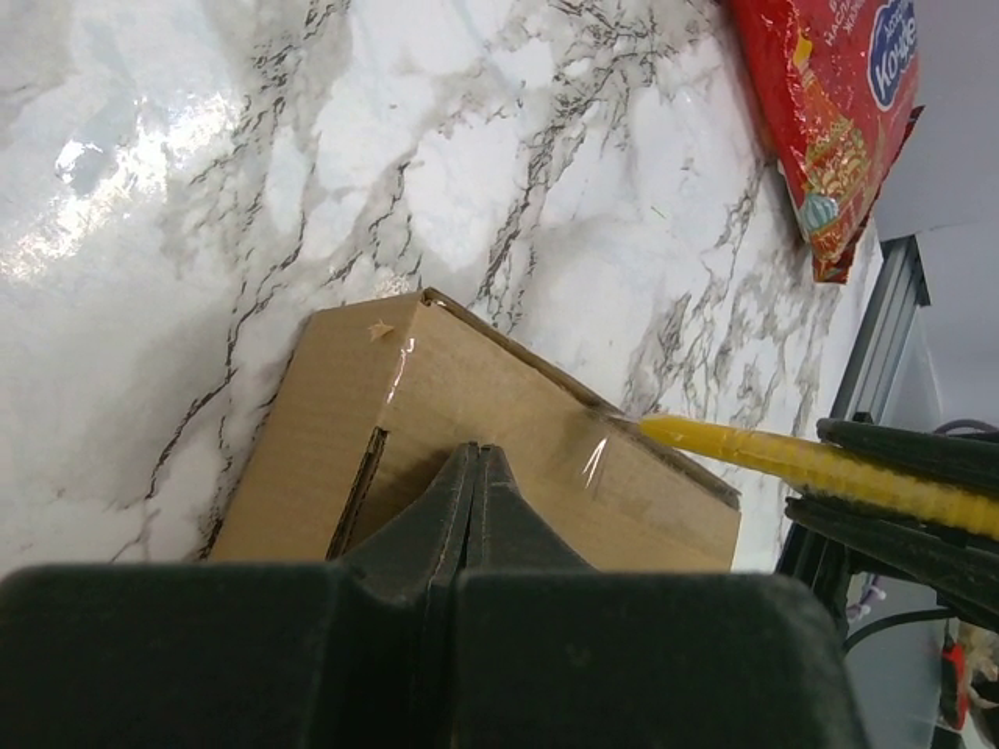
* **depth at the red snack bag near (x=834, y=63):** 35.0 centimeters.
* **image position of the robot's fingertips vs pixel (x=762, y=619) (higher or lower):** Higher.
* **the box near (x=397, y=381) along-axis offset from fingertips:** 0.6 centimeters.
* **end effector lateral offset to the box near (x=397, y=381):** 1.7 centimeters to the left.
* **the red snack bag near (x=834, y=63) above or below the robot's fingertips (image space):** Above.
